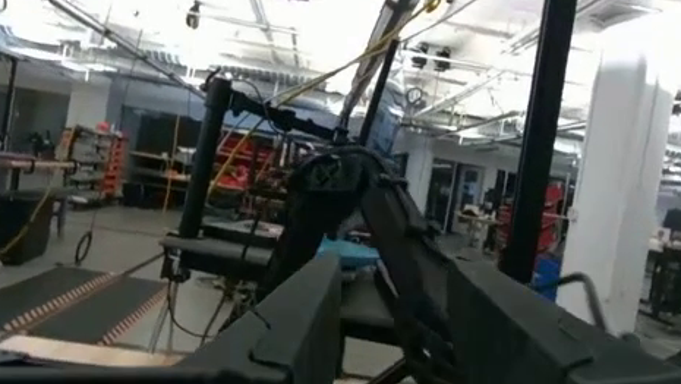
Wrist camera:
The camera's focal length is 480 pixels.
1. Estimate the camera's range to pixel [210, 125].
1.18 metres
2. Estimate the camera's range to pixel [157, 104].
5.56 metres
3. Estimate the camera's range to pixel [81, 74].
5.29 metres
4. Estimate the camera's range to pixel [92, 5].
4.94 metres
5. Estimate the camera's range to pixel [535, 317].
0.07 metres
